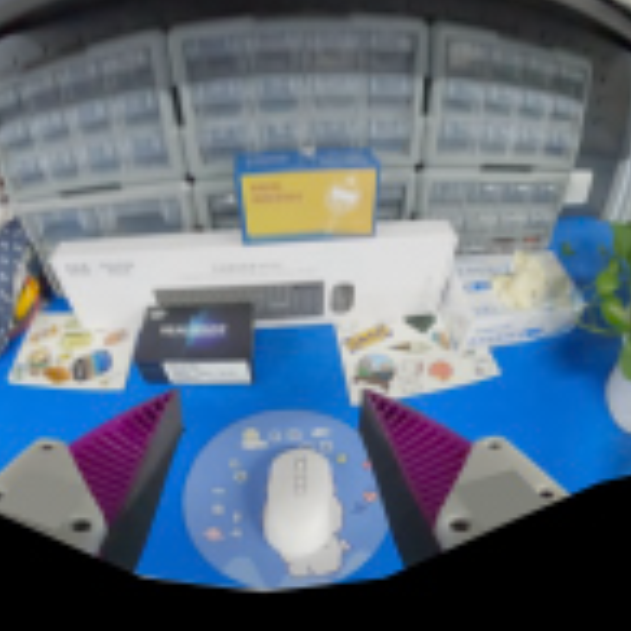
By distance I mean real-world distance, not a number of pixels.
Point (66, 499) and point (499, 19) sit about 70.5 cm from each other.
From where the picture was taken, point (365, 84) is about 35.4 cm away.
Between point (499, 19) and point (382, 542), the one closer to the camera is point (382, 542).
